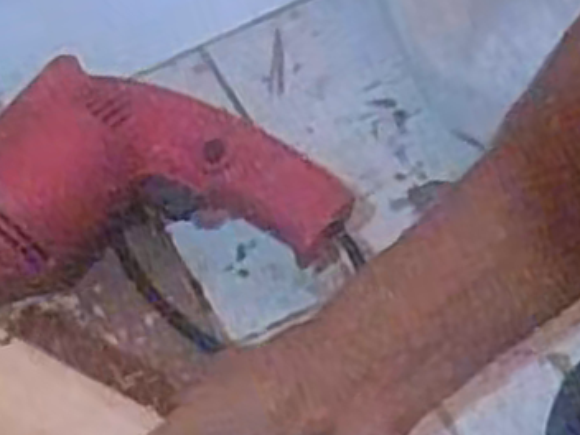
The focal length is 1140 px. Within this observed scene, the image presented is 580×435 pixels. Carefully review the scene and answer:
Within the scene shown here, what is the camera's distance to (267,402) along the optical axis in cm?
44.9

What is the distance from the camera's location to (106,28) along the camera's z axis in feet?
2.372

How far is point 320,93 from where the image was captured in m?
0.689

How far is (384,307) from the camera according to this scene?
0.438 m

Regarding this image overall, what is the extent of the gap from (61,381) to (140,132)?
0.159m

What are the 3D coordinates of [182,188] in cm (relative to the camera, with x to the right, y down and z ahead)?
(-5.5, -1.5, 58.5)

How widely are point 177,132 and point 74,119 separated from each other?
0.053 m

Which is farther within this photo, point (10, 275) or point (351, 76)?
point (351, 76)

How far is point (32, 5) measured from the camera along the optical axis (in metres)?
0.734

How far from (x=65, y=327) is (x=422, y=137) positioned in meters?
0.231

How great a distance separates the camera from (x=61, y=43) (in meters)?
0.715

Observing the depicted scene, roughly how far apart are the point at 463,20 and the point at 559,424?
8.94 inches

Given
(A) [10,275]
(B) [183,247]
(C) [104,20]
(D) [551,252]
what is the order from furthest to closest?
1. (C) [104,20]
2. (B) [183,247]
3. (A) [10,275]
4. (D) [551,252]

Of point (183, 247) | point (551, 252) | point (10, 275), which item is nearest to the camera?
point (551, 252)

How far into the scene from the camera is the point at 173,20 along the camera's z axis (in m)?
0.723

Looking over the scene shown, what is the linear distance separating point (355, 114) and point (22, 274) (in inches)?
8.72

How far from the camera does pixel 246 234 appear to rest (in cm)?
62.9

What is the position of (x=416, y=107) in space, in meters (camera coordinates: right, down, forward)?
(0.073, -0.064, 0.675)

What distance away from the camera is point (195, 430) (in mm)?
451

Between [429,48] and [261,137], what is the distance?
12.4cm

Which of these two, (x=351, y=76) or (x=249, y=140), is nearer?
(x=249, y=140)

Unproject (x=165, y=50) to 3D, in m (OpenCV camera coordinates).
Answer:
(-0.077, -0.104, 0.708)

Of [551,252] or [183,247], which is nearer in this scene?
[551,252]
